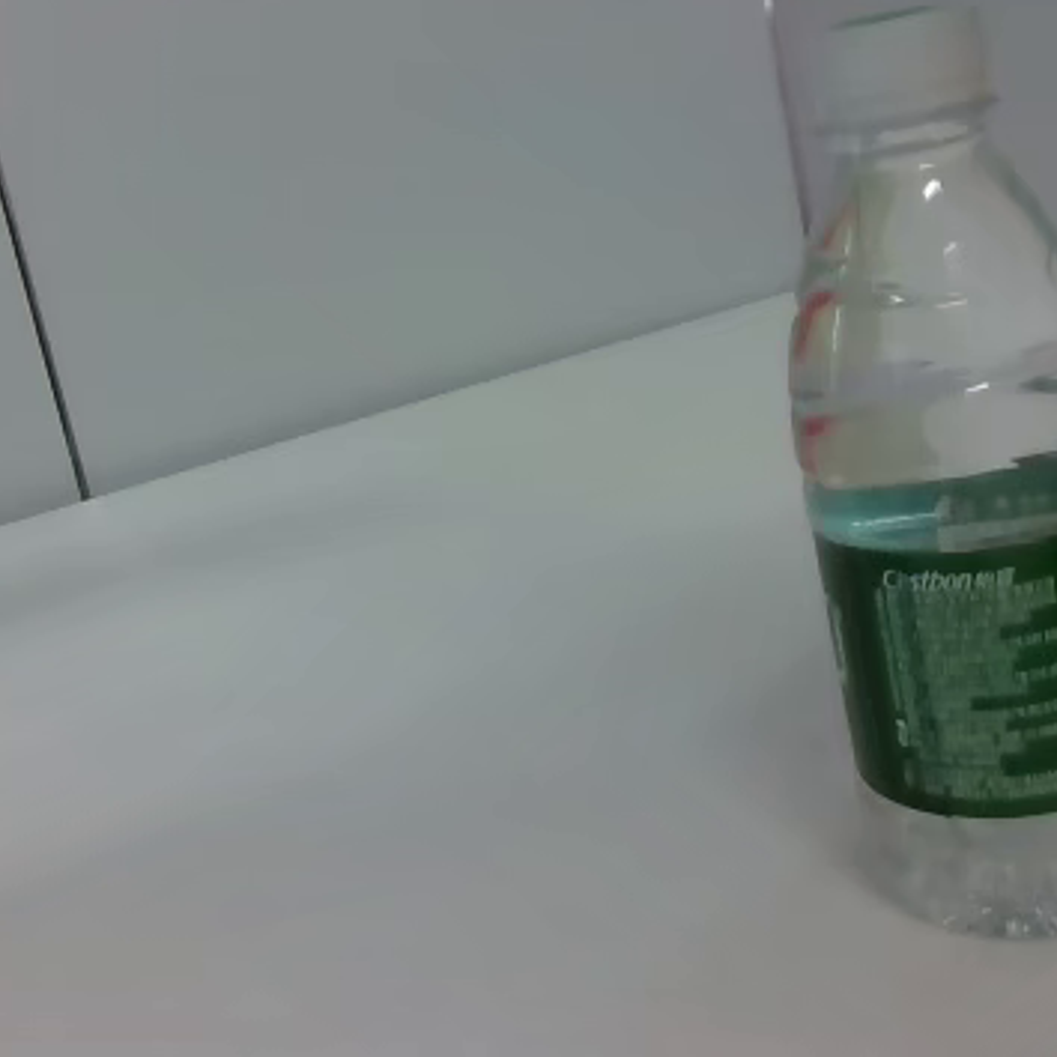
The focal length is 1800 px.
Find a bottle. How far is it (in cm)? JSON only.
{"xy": [953, 401], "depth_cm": 32.8}
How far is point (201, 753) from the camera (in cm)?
52.4
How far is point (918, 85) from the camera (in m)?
0.326
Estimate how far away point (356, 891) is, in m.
0.424
